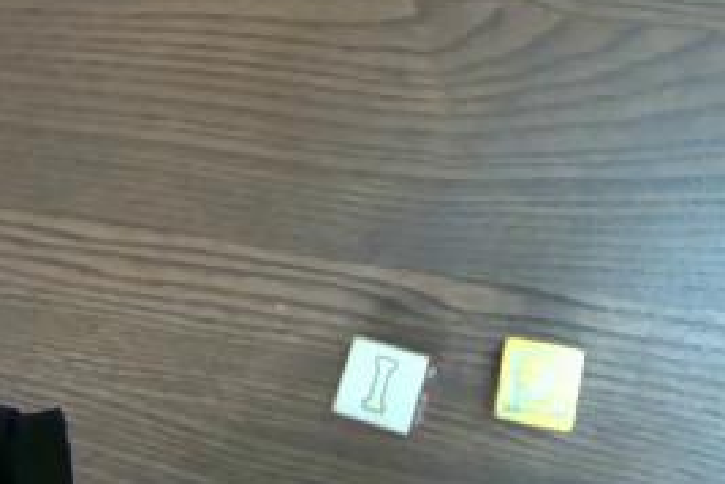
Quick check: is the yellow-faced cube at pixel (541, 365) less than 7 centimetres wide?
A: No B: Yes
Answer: B
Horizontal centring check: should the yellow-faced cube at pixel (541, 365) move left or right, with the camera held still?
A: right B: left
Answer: B
